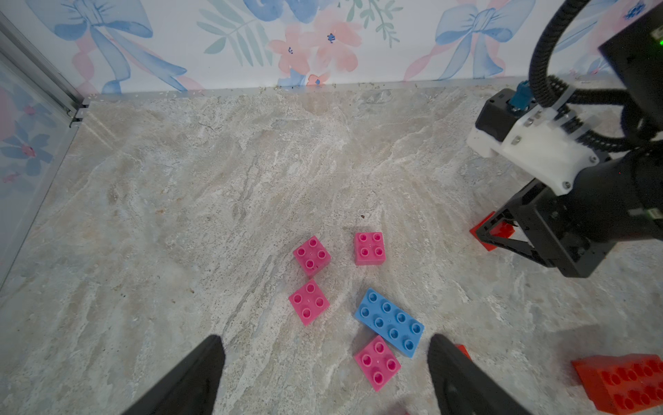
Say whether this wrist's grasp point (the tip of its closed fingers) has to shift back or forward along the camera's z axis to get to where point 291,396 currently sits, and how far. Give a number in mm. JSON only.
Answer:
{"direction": "forward", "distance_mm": 126}

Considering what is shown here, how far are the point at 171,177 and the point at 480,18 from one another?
0.521 metres

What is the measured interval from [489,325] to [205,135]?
439 mm

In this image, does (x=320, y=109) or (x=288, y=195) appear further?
(x=320, y=109)

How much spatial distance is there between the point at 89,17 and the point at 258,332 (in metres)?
0.455

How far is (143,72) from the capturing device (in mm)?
386

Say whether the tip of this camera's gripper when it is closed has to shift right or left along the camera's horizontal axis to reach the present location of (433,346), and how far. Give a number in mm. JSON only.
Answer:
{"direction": "right", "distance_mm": 41}

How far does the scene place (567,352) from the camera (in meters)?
0.243

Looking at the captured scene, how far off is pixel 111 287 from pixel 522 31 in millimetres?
688

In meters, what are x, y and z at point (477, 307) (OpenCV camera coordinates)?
(0.168, 0.101, 0.259)

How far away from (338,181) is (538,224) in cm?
21.4

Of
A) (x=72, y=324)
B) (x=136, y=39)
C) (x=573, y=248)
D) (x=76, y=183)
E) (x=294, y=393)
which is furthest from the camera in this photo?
(x=136, y=39)

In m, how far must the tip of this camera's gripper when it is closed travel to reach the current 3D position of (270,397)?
0.179

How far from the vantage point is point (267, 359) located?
234mm

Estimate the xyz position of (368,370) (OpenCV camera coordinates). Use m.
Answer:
(0.039, 0.138, 0.215)

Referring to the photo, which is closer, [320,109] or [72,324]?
[72,324]

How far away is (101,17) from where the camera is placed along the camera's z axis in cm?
32.1

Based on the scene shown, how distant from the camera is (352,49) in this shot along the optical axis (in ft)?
1.273

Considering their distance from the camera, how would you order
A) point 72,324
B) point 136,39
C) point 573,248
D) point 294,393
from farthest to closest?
point 136,39 > point 72,324 > point 294,393 > point 573,248

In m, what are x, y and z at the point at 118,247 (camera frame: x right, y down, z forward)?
(-0.252, 0.041, 0.280)

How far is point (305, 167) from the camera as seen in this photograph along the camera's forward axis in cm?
33.5

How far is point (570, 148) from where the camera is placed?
0.185m

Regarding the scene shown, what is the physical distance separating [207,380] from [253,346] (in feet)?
0.584

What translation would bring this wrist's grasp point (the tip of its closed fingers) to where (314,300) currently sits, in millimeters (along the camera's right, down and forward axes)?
(-13, 36, 144)

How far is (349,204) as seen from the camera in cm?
31.1

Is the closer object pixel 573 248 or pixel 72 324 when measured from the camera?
pixel 573 248

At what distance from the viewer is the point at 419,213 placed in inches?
12.08
